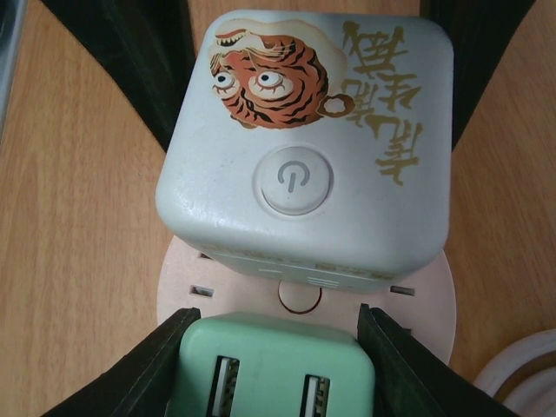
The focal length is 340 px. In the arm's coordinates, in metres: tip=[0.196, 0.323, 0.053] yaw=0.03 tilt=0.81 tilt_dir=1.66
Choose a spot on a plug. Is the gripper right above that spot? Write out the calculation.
Plug: at (274, 364)
Spot straight below the gripper: (277, 327)
Error right in the image ≈ 0.001 m
Error up in the image ≈ -0.008 m
Image right, in the arm's axes = (cos(yaw), sin(yaw)) = (cos(0.03), sin(0.03)) = (1.000, 0.030)
Image up, in the arm's axes = (-sin(yaw), cos(yaw)) = (-0.030, 1.000)
Move = error right × image right + error up × image up = 0.001 × (1.000, 0.030) + (-0.008) × (-0.030, 1.000) = (0.001, -0.008) m
Goal = tip + move = (0.196, 0.323) + (0.001, -0.008) = (0.197, 0.315) m
Length of the move = √(0.001² + (-0.008)²) = 0.008 m
Lined up (within 0.02 m)? 0.008 < 0.02, so yes
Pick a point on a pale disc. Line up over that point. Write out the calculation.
Pale disc: at (433, 305)
Spot straight below the gripper: (277, 327)
Error right in the image ≈ 0.058 m
Error up in the image ≈ 0.008 m
Image right, in the arm's axes = (cos(yaw), sin(yaw)) = (cos(0.03), sin(0.03)) = (1.000, 0.030)
Image up, in the arm's axes = (-sin(yaw), cos(yaw)) = (-0.030, 1.000)
Move = error right × image right + error up × image up = 0.058 × (1.000, 0.030) + 0.008 × (-0.030, 1.000) = (0.058, 0.010) m
Goal = tip + move = (0.196, 0.323) + (0.058, 0.010) = (0.254, 0.333) m
Length of the move = √(0.058² + 0.010²) = 0.059 m
Already lined up (within 0.02 m)? 0.059 ≥ 0.02, so no
